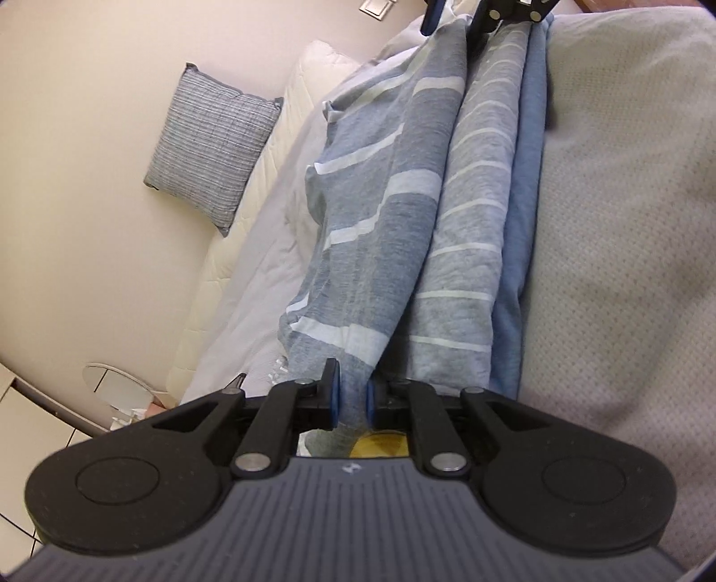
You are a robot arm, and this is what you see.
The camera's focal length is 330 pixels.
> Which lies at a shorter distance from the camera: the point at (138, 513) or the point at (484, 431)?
the point at (138, 513)
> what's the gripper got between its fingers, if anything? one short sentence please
it's gripping a grey-blue cloth with white stripes.
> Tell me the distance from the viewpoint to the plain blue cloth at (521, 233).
around 11.5 centimeters
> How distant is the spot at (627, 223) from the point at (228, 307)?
around 78.1 centimeters
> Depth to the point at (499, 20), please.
around 15.3 centimeters
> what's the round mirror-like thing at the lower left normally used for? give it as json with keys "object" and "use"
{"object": "mirror", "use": "looking at your reflection"}
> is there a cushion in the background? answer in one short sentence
yes, there's a square cushion by the wall.
